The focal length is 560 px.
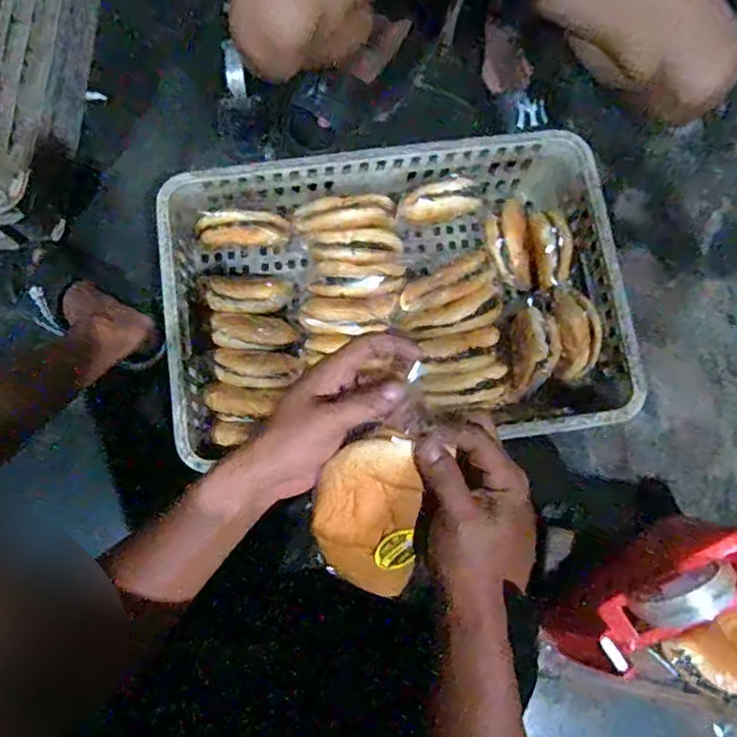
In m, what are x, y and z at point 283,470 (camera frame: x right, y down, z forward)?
(-0.061, 0.071, 0.379)

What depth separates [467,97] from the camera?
39.78 inches

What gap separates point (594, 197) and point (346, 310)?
1.230 feet

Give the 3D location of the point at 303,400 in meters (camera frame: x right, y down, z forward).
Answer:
(-0.047, 0.022, 0.378)

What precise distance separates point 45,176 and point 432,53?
64.7cm

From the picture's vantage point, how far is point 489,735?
0.38m

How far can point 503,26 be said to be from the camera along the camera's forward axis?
0.95 meters

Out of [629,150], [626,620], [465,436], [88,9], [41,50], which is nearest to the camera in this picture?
[465,436]

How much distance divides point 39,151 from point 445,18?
0.66 m

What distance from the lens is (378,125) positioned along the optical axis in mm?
1007

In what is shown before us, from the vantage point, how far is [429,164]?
2.711 feet

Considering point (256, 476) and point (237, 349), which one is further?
point (237, 349)

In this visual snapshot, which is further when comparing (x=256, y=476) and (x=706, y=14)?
(x=706, y=14)

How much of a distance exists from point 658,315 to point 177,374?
760 millimetres

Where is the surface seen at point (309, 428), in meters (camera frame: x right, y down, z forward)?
(-0.042, 0.041, 0.376)

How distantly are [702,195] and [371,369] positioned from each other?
852 mm

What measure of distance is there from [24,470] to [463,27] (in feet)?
3.07

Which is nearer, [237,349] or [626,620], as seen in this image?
[626,620]

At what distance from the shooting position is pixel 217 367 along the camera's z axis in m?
0.79

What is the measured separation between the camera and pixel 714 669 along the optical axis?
0.58 meters

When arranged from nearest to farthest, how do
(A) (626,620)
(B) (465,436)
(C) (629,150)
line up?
(B) (465,436)
(A) (626,620)
(C) (629,150)

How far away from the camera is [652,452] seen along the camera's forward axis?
2.939 ft

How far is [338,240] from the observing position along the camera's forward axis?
0.83m
